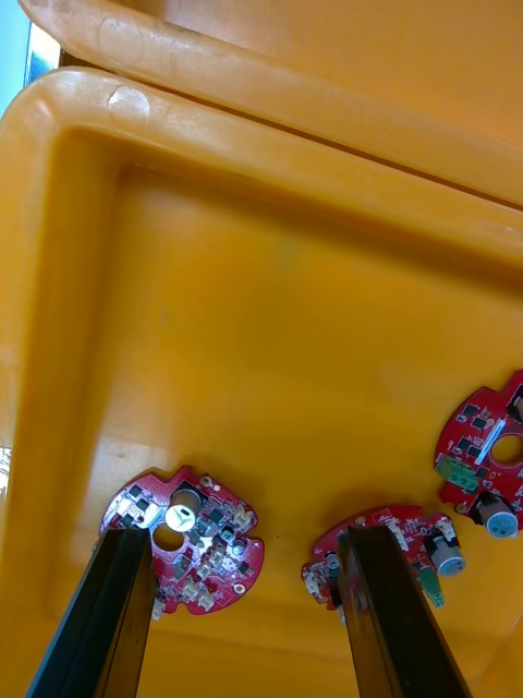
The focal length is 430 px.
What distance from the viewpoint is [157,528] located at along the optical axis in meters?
0.24

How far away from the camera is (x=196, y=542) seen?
230 mm

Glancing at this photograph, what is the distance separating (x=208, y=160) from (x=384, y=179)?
2.06 inches

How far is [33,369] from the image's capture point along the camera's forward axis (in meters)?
0.15

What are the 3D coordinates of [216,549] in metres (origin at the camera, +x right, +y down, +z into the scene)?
(-0.019, 0.114, 0.231)

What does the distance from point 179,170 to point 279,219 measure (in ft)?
0.16

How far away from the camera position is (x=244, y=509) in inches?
8.98

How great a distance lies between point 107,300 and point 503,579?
11.57 inches

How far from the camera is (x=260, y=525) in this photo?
0.24 meters

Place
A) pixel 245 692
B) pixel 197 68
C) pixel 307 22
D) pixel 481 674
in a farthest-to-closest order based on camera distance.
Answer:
pixel 481 674
pixel 245 692
pixel 307 22
pixel 197 68

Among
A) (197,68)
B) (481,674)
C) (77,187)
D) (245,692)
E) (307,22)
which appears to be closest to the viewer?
(197,68)

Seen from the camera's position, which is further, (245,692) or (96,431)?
(245,692)

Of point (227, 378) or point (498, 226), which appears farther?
point (227, 378)

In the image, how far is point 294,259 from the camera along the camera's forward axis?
0.20 meters

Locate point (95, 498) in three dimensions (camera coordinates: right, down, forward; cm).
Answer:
(-8.6, 8.8, 23.4)

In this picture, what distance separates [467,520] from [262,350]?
0.539ft

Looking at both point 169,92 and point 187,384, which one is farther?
point 187,384

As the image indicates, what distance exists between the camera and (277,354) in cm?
21.3

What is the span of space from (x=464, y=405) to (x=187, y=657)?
0.23 m

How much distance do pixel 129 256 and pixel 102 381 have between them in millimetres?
64

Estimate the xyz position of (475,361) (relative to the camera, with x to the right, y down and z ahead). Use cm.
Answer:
(11.6, 1.2, 21.9)

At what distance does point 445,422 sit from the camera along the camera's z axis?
9.07 inches

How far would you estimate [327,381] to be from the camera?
8.61 inches
